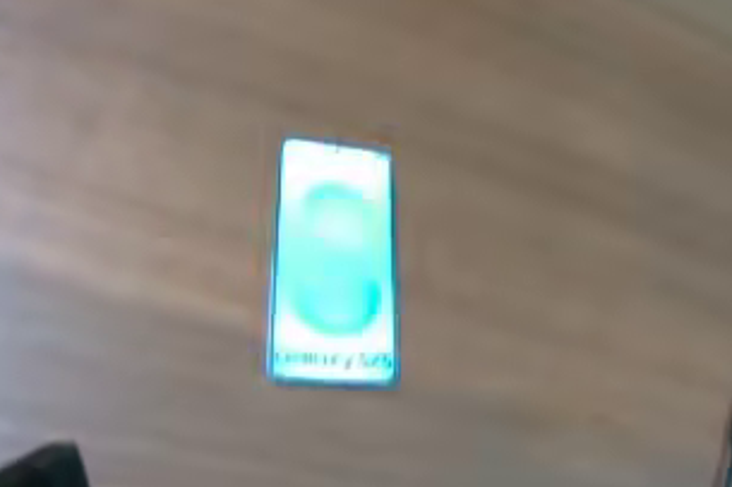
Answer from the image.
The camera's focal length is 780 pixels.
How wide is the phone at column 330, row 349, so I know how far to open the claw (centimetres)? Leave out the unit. 7.0
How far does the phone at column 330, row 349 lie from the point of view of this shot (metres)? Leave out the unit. 0.420
